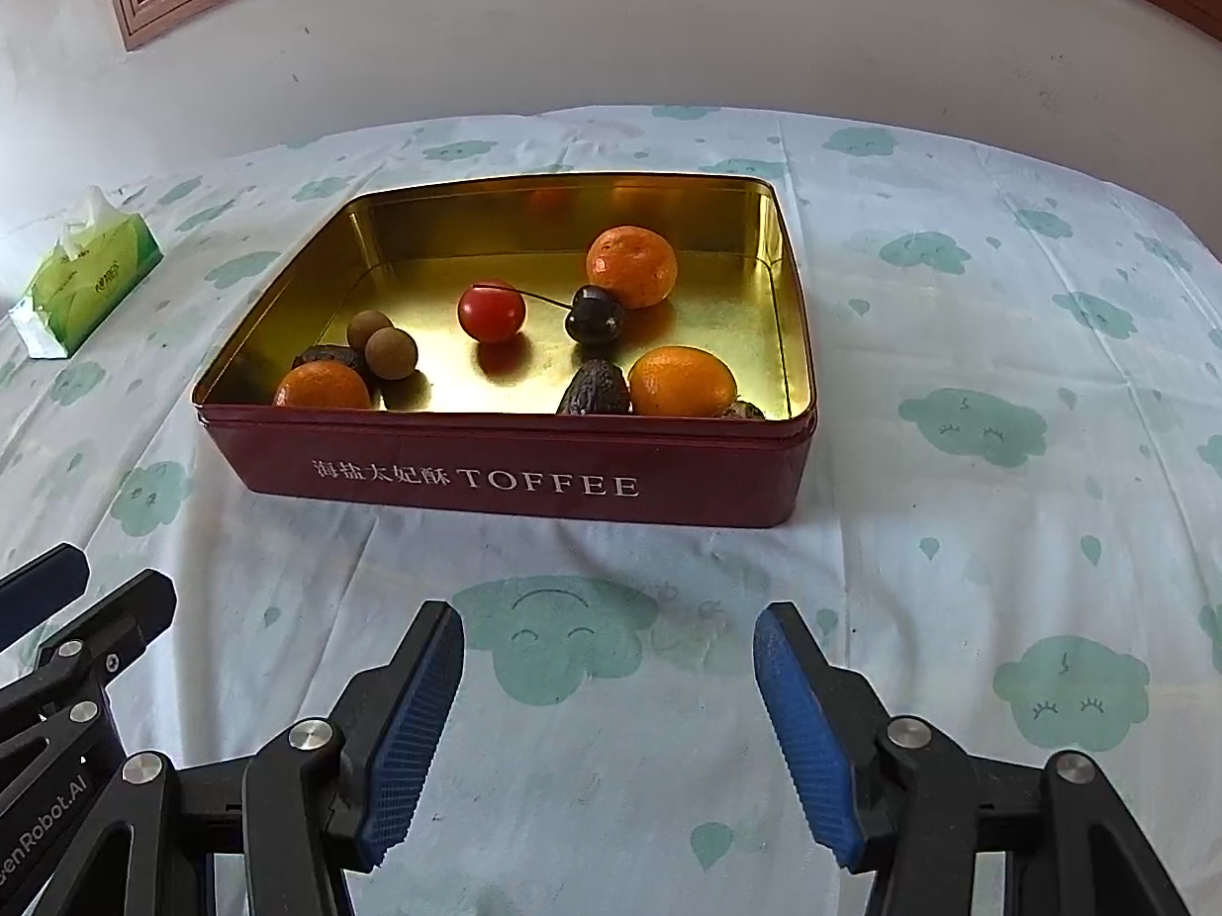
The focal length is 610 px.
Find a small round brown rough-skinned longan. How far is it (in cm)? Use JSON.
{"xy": [393, 351], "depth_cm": 25.7}
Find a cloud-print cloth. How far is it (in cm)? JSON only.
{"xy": [1085, 516], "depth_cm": 19.2}
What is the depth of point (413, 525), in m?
0.218
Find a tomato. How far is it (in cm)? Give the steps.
Position in the image: (492, 311)
Edge pixels: (457, 312), (524, 312)
Size in pixels = 524 − 457 = 67 px
Physical size ≈ 3.1 cm
Depth = focal length × physical size / size in pixels = 610 × 3.1 / 67 = 28.2 cm
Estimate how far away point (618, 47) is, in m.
0.547
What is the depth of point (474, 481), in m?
0.204
